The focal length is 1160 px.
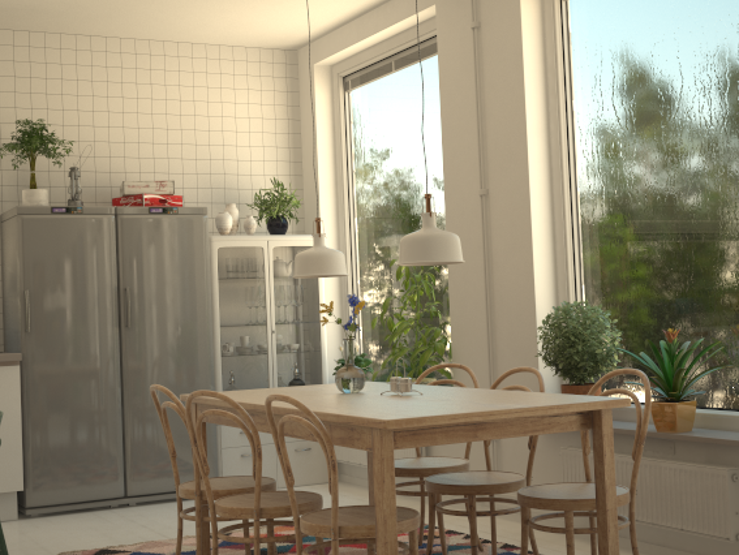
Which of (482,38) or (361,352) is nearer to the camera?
(482,38)

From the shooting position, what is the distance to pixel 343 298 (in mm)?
7712

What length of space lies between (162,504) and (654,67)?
374 centimetres

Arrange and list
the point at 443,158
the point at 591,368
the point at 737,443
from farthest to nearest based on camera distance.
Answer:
the point at 443,158
the point at 591,368
the point at 737,443

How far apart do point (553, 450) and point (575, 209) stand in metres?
1.16

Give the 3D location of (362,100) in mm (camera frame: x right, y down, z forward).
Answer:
(-43, -1144, 7479)

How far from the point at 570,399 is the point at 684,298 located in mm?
1424

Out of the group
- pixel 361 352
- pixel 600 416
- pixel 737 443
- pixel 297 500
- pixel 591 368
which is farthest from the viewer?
pixel 361 352

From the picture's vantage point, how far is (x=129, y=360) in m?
6.74

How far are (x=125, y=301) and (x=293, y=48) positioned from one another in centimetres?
224

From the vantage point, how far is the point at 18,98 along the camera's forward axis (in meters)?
7.01

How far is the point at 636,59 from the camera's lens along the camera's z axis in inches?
205

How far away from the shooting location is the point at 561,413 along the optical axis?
3748 mm

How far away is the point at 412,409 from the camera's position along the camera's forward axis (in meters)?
3.61

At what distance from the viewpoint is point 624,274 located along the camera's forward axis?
17.4 ft

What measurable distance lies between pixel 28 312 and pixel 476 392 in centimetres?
319

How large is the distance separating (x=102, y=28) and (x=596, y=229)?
3420 millimetres

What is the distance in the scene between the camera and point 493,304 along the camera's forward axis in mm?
5926

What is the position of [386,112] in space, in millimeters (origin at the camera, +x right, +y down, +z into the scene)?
(105, -1029, 7211)

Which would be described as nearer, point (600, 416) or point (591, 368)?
point (600, 416)

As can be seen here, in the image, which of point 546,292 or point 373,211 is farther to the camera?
point 373,211

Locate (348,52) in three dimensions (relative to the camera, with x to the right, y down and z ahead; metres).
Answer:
(-0.13, -1.45, 7.41)

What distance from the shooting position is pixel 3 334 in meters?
6.90
